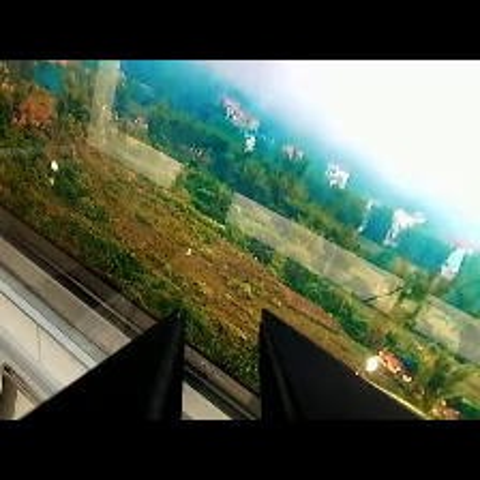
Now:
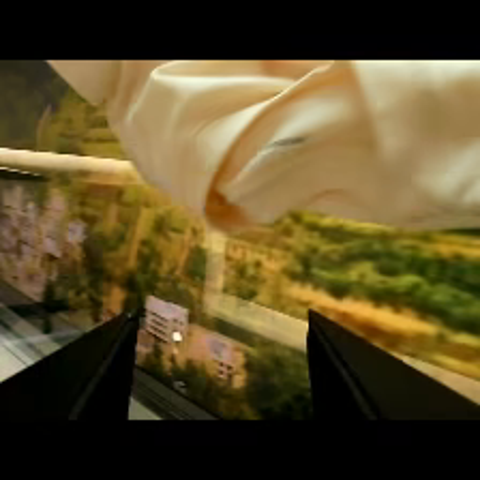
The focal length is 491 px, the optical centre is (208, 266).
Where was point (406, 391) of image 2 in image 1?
on the gripper
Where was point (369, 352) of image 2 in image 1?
on the gripper
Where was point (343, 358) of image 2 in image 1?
on the gripper
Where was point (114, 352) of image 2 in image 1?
on the gripper
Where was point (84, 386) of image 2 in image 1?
on the gripper
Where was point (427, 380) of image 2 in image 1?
on the gripper
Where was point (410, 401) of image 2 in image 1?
on the gripper
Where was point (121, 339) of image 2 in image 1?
on the gripper
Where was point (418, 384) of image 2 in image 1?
on the gripper
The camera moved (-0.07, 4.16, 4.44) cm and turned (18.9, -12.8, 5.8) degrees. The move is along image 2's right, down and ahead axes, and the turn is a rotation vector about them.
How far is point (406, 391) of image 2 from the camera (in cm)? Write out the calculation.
Same point in image 1: it moves with the camera, so can't triangulate
Depth by eye ≈ 10.9 cm
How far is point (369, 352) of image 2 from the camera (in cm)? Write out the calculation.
Same point in image 1: it moves with the camera, so can't triangulate
Depth by eye ≈ 13.1 cm
